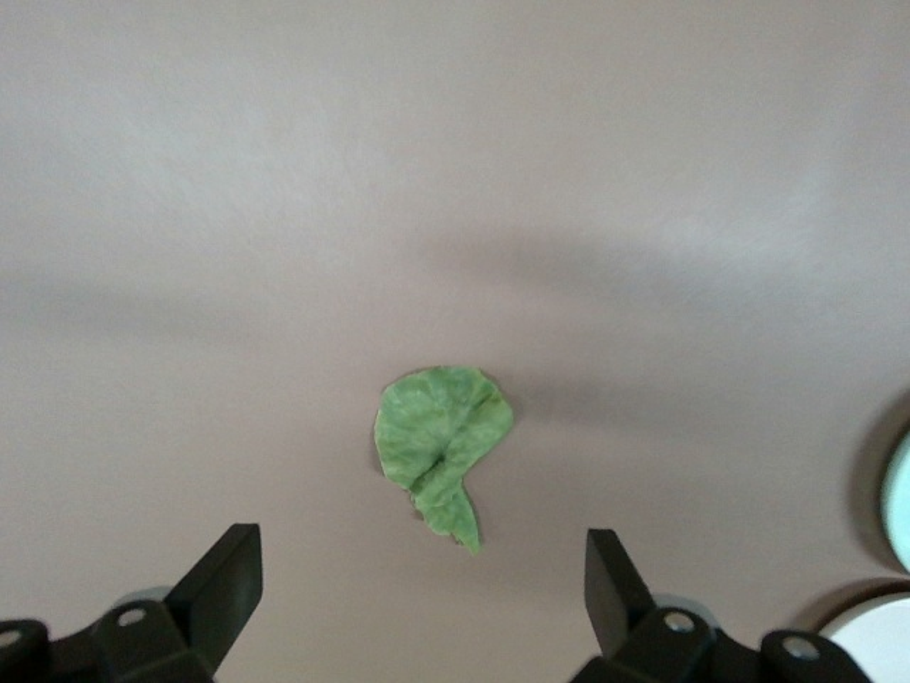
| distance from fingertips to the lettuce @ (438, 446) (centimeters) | 25.0 |
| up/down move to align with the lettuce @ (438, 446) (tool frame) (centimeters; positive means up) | -3.3 |
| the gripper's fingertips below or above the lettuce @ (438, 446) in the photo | below |
